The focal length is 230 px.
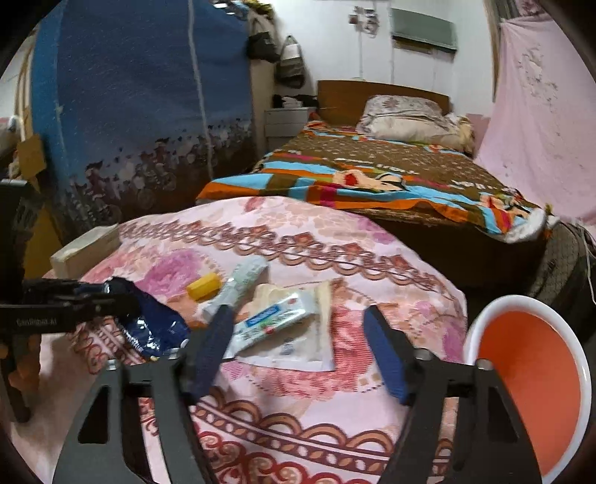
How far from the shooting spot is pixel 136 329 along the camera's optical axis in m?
0.134

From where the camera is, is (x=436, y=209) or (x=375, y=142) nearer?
(x=436, y=209)

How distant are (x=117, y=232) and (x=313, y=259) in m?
0.331

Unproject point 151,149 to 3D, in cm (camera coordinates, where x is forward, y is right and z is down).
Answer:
(77.9, -61.7, -42.7)

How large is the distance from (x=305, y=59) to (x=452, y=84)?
1.604m

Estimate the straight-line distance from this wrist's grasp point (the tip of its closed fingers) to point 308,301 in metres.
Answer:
0.030

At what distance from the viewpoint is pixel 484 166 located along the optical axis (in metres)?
1.062

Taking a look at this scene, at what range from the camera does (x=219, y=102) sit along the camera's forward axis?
3.750 ft

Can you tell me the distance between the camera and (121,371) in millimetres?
54

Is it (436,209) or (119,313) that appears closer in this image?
(119,313)

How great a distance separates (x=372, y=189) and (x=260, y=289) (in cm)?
54.5

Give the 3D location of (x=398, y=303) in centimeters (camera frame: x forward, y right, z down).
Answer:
(16.3, 8.1, 4.3)

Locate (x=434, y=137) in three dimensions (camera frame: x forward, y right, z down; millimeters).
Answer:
(1456, 1131, -901)

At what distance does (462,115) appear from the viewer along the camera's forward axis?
4.855 ft

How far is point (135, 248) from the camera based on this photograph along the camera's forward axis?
261mm

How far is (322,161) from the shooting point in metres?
0.863

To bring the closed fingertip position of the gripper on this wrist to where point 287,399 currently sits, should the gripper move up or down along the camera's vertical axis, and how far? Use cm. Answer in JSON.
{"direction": "down", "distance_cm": 5.0}

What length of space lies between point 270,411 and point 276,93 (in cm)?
261.5

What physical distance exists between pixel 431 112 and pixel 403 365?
210.8 cm

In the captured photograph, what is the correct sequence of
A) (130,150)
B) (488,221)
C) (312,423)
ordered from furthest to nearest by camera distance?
1. (130,150)
2. (488,221)
3. (312,423)

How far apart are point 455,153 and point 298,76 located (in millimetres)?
1718

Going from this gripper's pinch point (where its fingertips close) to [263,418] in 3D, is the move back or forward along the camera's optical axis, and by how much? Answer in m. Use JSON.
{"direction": "back", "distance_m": 0.028}

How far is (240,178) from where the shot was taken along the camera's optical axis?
625mm

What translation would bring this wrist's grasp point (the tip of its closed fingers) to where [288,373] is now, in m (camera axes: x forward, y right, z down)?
(-0.001, -0.005, 0.042)

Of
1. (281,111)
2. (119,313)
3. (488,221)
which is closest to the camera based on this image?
(119,313)

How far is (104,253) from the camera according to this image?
26.8cm

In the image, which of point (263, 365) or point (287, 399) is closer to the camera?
point (287, 399)
